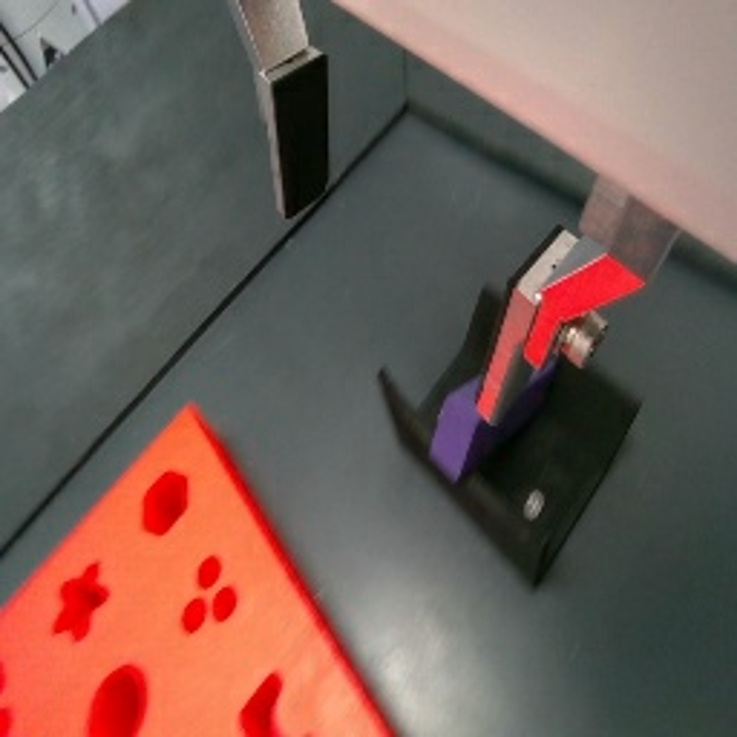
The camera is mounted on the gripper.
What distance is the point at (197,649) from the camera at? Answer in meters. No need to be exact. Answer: 0.26
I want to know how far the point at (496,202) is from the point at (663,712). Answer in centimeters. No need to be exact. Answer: 31
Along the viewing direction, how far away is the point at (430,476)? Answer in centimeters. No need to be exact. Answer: 32
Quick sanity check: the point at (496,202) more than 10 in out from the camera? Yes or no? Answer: yes
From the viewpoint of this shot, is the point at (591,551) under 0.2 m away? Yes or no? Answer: no
